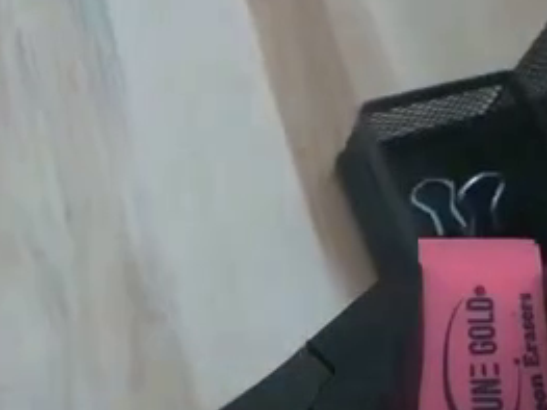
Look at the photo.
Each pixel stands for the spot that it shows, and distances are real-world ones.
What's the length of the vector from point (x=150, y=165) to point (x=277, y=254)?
4.6 cm
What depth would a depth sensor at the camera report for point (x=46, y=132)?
21.2 cm
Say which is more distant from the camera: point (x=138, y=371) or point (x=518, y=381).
point (x=138, y=371)
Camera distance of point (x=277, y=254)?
20.4 cm
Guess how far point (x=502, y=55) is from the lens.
24.1 cm
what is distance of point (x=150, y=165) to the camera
21.1 cm
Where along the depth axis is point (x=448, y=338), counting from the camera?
9.3 cm
